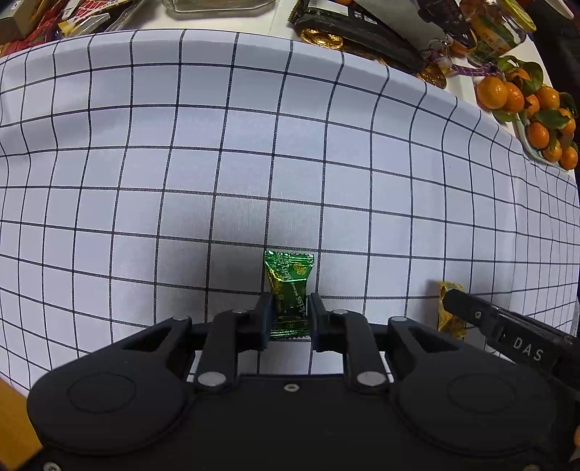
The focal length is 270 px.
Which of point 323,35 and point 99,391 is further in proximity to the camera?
point 323,35

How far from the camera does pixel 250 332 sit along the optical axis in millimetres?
95

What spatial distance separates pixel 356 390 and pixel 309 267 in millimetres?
103

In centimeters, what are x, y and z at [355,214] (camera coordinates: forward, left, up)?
(20.7, -4.8, 1.7)

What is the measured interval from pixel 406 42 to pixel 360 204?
0.573 feet

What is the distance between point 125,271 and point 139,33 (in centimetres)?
18.2

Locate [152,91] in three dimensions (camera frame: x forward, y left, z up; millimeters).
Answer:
(168, 109, 113)

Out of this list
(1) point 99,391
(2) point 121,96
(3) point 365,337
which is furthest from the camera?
(2) point 121,96

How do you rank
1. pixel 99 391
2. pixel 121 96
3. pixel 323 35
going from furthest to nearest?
pixel 323 35 → pixel 121 96 → pixel 99 391

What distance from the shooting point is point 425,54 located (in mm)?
193

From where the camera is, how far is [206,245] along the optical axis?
0.187m

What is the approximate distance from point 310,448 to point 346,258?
0.558 ft

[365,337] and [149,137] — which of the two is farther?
[149,137]

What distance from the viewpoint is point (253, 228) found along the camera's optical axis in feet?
0.635

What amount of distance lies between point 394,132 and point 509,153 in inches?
7.11

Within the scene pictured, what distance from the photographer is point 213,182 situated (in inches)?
7.49

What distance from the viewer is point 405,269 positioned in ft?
0.696

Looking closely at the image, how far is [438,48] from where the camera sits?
0.175 metres

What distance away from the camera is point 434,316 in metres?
0.216

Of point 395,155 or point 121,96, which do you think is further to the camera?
point 395,155

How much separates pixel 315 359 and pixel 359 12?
1.058 ft

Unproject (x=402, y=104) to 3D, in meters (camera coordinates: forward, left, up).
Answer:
(0.202, -0.095, 0.115)

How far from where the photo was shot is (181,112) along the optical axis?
183 mm
